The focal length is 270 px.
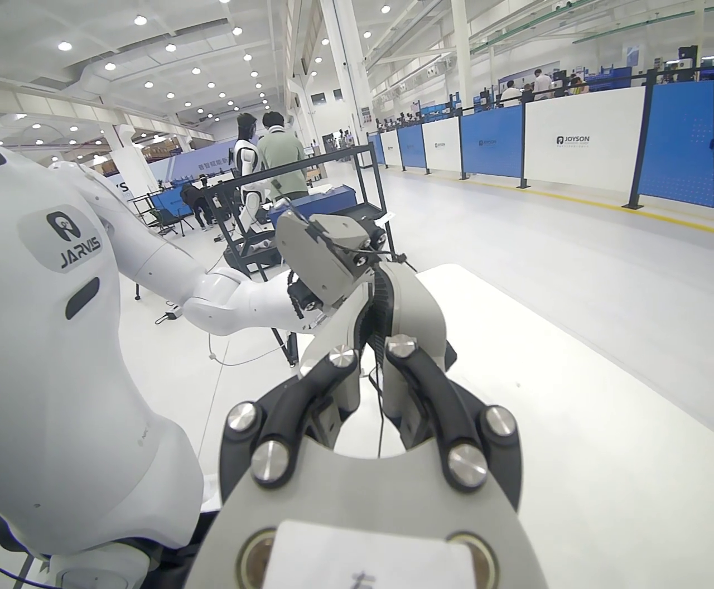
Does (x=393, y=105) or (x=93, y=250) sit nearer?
(x=93, y=250)

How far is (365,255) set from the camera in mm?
200

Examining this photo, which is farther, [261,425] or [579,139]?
[579,139]

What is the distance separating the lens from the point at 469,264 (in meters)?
2.390

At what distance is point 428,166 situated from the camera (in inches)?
217.20

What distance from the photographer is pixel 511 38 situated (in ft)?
15.175

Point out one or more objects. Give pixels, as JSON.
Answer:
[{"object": "black rack", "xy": [362, 178]}]

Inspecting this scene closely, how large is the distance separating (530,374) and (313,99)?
23.741ft

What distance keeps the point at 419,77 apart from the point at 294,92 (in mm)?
2830

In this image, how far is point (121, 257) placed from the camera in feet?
1.194

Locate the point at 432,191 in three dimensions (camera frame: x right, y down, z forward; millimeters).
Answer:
(1217, -1657, 4799)

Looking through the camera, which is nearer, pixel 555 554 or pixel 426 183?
pixel 555 554

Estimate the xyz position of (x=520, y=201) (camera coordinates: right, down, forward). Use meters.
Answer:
(2.008, -1.055, 3.427)

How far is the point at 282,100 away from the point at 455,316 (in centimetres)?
771.6

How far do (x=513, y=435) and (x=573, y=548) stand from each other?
1.409 ft

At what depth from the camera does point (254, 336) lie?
2115mm

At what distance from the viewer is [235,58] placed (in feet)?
18.016

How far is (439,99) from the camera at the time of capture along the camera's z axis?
5.540 meters
